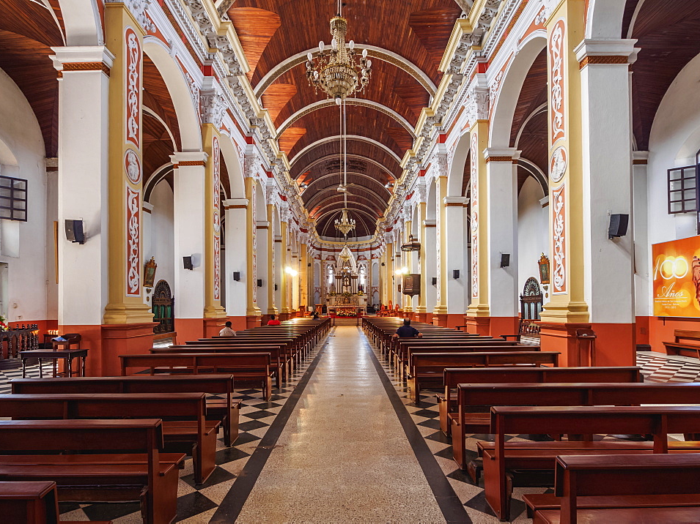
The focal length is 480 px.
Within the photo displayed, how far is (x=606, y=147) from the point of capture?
5895mm

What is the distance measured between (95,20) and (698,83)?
12396 millimetres

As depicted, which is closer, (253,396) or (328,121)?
(253,396)

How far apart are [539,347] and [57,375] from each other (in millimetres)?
6618

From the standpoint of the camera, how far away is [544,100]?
12857 mm

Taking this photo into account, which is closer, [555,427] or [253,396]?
[555,427]

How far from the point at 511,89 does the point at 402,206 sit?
14.2m

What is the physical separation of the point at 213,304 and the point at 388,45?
30.2ft

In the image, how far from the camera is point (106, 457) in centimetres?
287

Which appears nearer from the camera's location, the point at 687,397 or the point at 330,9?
the point at 687,397

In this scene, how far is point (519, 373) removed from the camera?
170 inches

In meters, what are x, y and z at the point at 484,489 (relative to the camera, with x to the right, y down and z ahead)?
(0.89, 1.50, 3.16)

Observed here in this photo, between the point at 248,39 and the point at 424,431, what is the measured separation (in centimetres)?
1165

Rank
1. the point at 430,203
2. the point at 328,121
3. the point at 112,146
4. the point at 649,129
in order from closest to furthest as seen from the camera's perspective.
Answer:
the point at 112,146, the point at 649,129, the point at 430,203, the point at 328,121

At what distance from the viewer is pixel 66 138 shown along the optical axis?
595 centimetres

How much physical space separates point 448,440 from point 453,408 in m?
0.30

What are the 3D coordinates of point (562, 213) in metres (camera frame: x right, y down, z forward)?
(2.82, -0.65, 6.39)

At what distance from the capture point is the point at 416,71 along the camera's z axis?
1455 cm

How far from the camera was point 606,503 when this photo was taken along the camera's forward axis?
1868 mm

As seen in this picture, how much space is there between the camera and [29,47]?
36.3 ft

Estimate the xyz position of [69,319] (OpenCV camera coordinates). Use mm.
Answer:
(-3443, 705, 5849)

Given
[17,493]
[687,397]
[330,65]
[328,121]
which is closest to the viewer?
[17,493]

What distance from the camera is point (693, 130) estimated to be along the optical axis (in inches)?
443
